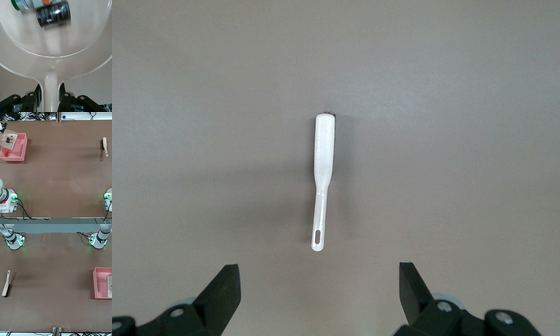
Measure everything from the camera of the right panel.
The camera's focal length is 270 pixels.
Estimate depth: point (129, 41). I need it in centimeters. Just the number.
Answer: 55.8
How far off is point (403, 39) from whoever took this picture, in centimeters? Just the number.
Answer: 54.9
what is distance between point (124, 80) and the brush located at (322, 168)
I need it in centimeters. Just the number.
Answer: 46.5
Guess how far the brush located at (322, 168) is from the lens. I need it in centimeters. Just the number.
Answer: 54.4
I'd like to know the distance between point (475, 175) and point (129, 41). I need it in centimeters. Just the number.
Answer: 78.8
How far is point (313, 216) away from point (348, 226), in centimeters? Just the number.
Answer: 8.4
